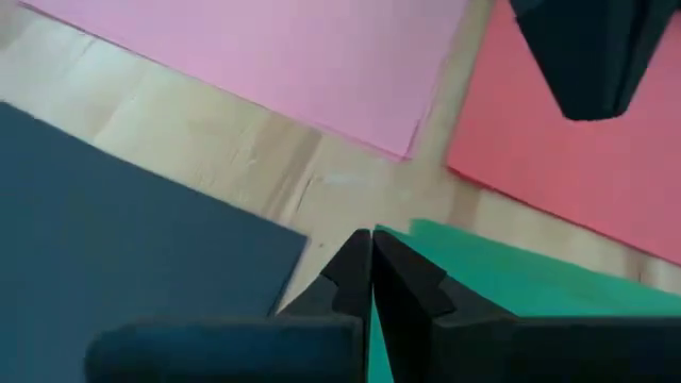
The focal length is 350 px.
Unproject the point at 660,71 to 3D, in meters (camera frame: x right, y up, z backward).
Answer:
(0.257, 0.096, -0.274)

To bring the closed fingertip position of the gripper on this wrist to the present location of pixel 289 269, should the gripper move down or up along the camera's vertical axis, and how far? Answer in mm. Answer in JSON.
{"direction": "down", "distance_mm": 24}

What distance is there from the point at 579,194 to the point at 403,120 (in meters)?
0.12

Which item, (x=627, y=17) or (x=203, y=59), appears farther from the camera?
(x=203, y=59)

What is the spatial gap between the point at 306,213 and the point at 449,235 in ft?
0.28

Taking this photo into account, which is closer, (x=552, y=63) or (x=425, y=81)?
(x=552, y=63)

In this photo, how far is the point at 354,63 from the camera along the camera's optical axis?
0.25 m

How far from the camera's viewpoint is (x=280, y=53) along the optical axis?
24.7cm

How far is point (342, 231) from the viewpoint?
204 millimetres

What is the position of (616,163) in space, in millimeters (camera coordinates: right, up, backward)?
(193, 20, -238)

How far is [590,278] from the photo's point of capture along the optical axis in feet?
0.68

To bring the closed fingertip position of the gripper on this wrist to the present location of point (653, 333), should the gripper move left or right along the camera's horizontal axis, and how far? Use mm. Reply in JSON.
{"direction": "right", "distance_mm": 22}

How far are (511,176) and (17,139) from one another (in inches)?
12.06

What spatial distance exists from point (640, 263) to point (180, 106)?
0.31 meters

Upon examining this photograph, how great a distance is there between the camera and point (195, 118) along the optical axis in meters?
0.22

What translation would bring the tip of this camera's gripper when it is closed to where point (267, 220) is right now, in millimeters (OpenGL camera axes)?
(-52, 2, -93)

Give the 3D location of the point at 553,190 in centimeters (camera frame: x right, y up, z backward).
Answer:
(14.1, 0.1, -22.6)

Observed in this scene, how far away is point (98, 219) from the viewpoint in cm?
19.3

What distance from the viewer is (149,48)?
0.781 ft

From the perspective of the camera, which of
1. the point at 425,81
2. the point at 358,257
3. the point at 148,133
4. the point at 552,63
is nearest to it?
the point at 358,257

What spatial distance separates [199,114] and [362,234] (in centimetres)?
16.7

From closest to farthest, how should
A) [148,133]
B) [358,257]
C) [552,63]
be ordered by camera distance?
[358,257]
[552,63]
[148,133]

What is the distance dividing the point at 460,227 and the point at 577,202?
0.275 feet

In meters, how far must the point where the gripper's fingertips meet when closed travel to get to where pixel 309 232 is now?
0.10

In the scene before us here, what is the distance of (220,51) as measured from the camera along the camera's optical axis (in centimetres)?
24.3

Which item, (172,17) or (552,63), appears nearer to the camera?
(552,63)

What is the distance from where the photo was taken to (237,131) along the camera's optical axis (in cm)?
22.1
